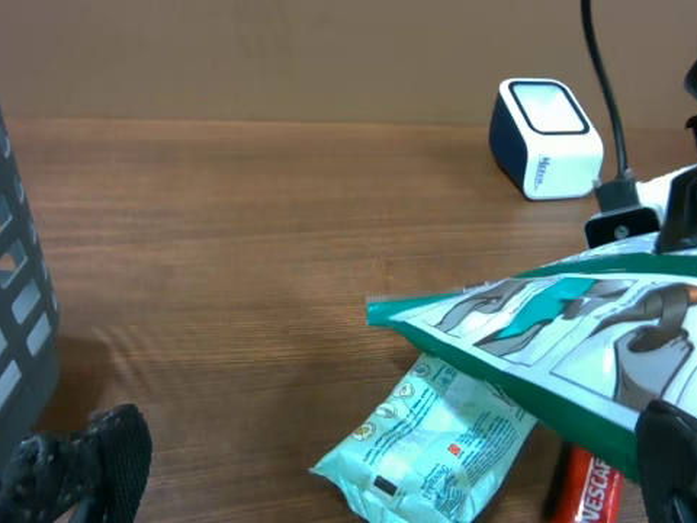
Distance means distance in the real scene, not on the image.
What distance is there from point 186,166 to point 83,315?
214mm

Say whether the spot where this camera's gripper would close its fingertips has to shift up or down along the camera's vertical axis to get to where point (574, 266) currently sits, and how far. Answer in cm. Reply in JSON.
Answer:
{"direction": "up", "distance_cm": 3.2}

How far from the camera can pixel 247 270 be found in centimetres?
37.3

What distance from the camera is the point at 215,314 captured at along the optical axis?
1.100 ft

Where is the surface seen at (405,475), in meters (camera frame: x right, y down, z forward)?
(0.026, 0.097, 0.210)

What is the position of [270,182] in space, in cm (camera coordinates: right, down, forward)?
(-7.6, -7.9, 48.2)

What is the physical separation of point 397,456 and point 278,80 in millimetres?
479

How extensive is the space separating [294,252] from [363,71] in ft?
0.95

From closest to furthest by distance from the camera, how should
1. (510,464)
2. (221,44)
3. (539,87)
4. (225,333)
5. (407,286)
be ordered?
(510,464) → (225,333) → (407,286) → (539,87) → (221,44)

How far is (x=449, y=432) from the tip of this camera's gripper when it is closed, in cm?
15.2

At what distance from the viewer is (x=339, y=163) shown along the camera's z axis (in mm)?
519

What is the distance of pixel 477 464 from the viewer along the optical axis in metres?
0.22

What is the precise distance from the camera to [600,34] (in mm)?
558

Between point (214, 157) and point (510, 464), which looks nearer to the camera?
point (510, 464)

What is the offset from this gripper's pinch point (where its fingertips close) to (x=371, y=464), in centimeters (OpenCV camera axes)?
(0.2, 5.9, 12.1)

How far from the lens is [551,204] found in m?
0.47

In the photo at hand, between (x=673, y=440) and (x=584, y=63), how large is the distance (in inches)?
24.89

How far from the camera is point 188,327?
0.33 m

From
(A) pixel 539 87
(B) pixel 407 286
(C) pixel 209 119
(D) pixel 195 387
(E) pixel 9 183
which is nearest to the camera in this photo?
(E) pixel 9 183

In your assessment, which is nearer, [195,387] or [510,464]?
[510,464]

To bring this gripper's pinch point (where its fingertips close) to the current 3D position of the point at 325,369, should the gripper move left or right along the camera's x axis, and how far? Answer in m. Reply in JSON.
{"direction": "left", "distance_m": 0.022}

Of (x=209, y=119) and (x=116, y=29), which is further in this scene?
(x=209, y=119)

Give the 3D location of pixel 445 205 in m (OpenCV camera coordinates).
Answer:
(0.096, -0.055, 0.460)

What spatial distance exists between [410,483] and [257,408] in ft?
0.35

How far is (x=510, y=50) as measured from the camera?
1.850ft

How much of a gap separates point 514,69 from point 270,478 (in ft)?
1.80

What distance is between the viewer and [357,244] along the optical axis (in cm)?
40.3
